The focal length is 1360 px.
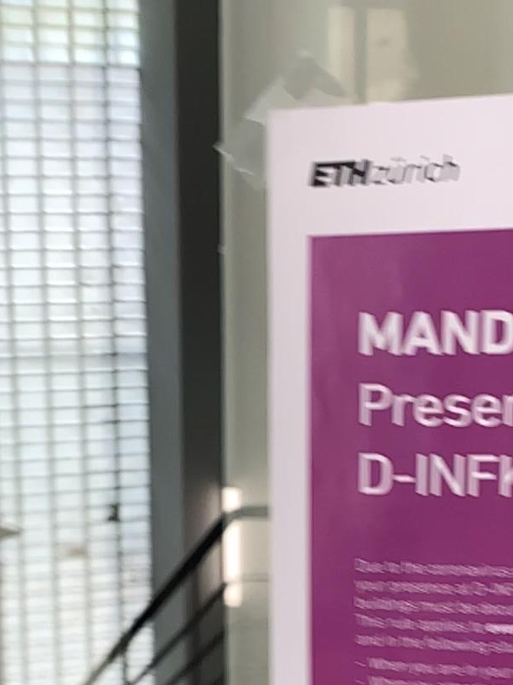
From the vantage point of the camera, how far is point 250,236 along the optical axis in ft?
2.93

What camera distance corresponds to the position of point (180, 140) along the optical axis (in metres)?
0.87

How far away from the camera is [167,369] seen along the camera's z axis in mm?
884

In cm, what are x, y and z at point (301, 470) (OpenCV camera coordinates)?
(1, 4, 44)

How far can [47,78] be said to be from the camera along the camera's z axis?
109 centimetres

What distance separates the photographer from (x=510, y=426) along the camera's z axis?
41cm

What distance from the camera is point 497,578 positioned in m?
0.41

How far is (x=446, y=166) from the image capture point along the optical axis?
0.40 meters

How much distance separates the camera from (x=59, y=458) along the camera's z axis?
42.7 inches

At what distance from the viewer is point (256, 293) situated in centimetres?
91
